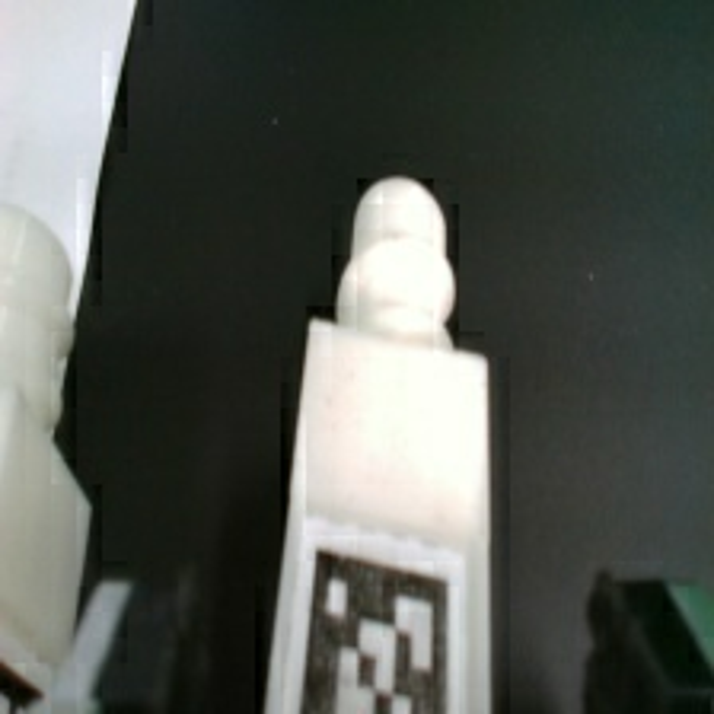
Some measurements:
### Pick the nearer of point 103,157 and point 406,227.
point 406,227

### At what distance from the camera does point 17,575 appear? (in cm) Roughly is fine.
8

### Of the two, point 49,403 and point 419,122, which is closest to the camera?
point 49,403

